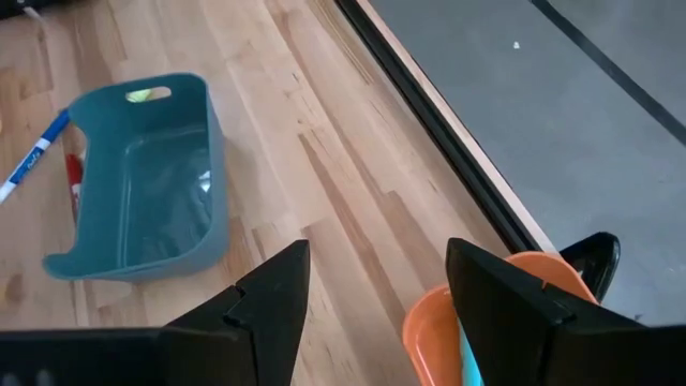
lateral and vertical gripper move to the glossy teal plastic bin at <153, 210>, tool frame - left: 23 centimeters, down: 10 centimeters
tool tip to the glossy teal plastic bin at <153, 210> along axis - 26 centimeters
